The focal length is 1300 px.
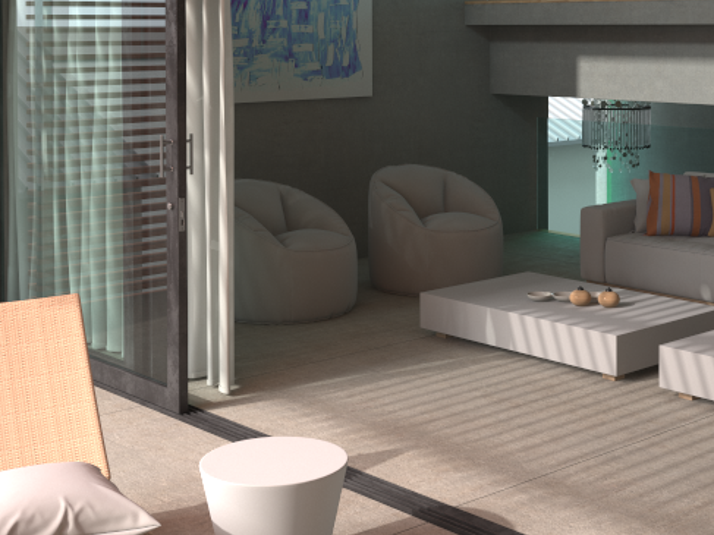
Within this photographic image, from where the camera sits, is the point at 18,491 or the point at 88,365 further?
the point at 88,365

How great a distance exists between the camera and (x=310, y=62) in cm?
942

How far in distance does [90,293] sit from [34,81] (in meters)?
1.21

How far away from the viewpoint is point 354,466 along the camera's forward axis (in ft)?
17.8

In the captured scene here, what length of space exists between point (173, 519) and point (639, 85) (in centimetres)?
569

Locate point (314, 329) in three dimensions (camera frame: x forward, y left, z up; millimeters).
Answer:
(7781, 243, -348)

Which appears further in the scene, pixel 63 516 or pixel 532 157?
pixel 532 157

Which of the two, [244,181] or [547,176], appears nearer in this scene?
[244,181]

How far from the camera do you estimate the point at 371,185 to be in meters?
8.84

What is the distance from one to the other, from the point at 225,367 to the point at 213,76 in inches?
54.7

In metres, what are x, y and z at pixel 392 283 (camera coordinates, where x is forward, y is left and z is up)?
(8.66, -0.23, -0.10)

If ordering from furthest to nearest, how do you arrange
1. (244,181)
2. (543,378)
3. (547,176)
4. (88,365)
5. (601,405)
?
(547,176), (244,181), (543,378), (601,405), (88,365)

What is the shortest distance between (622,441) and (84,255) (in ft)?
9.42

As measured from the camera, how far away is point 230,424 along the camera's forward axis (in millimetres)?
6015

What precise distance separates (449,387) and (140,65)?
85.2 inches

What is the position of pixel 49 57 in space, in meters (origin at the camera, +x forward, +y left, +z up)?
(6.88, 1.62, 1.10)

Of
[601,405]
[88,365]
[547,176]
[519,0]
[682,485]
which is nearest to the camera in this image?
[88,365]

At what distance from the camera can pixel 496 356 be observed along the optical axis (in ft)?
23.2

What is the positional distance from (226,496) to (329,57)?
5.77 meters

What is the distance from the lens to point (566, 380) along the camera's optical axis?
659 cm

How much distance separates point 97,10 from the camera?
6.44 m

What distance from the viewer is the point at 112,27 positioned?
634cm

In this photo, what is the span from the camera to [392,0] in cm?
986
